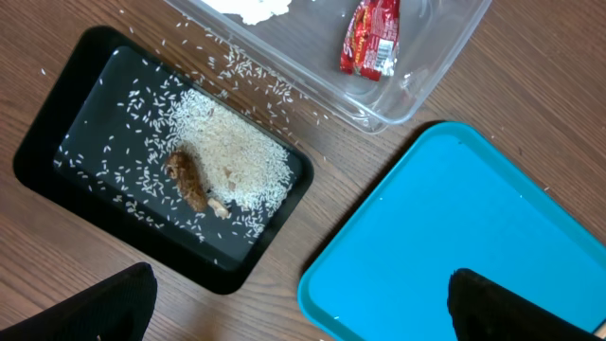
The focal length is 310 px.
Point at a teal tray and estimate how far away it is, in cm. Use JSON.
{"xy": [455, 213], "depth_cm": 38.5}
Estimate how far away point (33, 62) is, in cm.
32.8
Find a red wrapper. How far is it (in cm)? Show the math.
Pixel: (373, 31)
Edge pixels: (346, 33), (397, 42)
Apparent size = sqrt((397 - 346)^2 + (42 - 33)^2) = 52 px
True size: about 5.5 cm
Distance = focal length * true size / apparent size = 310 * 5.5 / 52 = 32.8 cm
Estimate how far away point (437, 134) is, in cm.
36.7
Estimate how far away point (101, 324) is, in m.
0.071
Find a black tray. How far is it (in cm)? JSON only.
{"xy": [80, 117], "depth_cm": 34.0}
